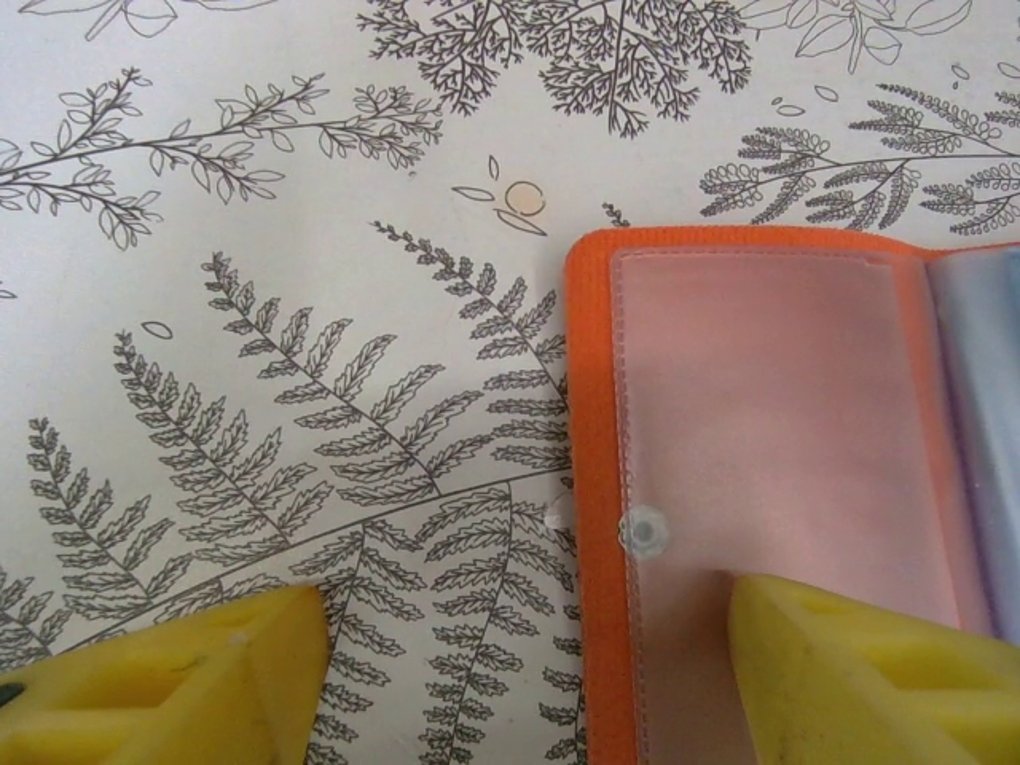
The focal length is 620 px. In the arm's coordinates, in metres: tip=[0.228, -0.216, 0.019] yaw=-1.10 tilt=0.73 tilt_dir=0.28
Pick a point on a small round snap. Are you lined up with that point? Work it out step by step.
Small round snap: pixel (644, 531)
Spot straight below the gripper: (519, 606)
Error right in the picture ≈ 0.018 m
Error up in the picture ≈ 0.012 m
Picture right, in the arm's axes = (cos(yaw), sin(yaw)) = (cos(-1.10), sin(-1.10)) = (0.454, -0.891)
Picture up, in the arm's axes = (-sin(yaw), cos(yaw)) = (0.891, 0.454)
Move = error right · picture right + error up · picture up = 0.018 · (0.454, -0.891) + 0.012 · (0.891, 0.454) = (0.019, -0.011) m
Goal = tip + move = (0.228, -0.216) + (0.019, -0.011) = (0.247, -0.227) m
Length of the move = √(0.019² + (-0.011)²) = 0.022 m
Lined up (within 0.02 m)? 0.022 ≥ 0.02, so no
